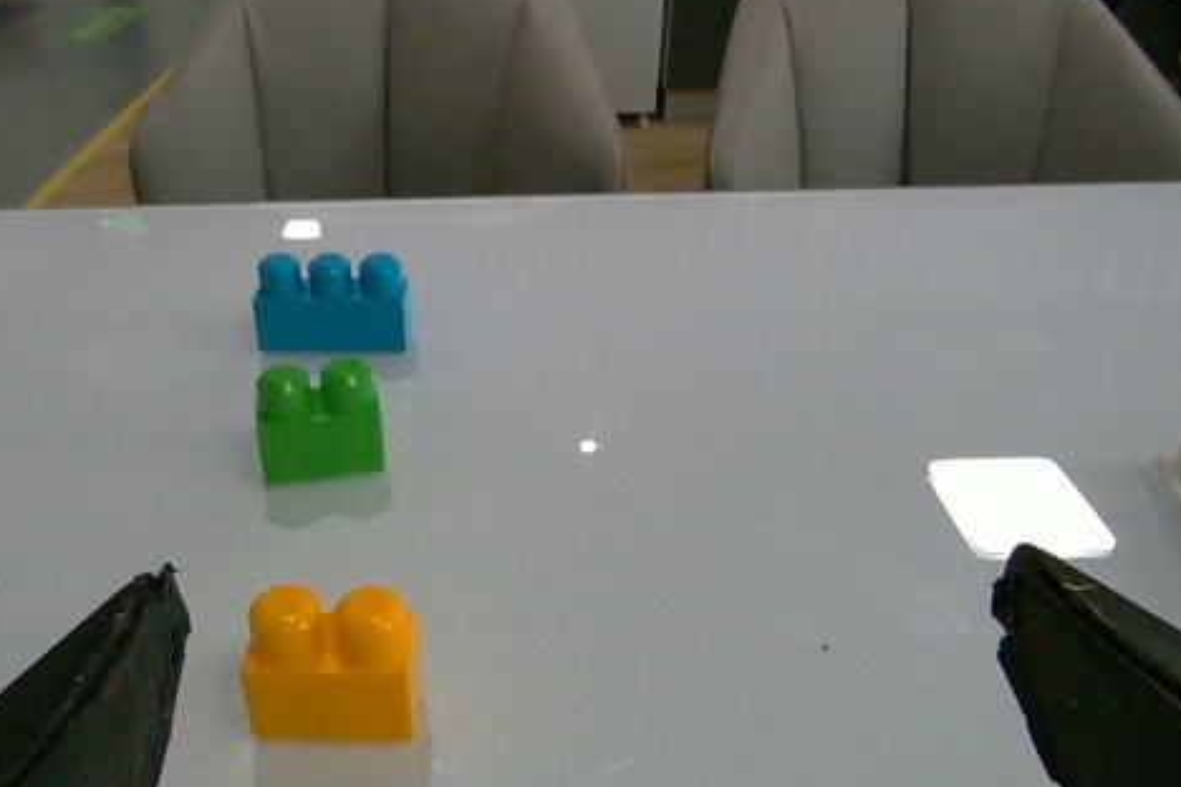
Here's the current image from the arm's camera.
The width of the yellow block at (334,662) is six centimetres.
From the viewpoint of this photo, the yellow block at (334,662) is thirty-seven centimetres away.
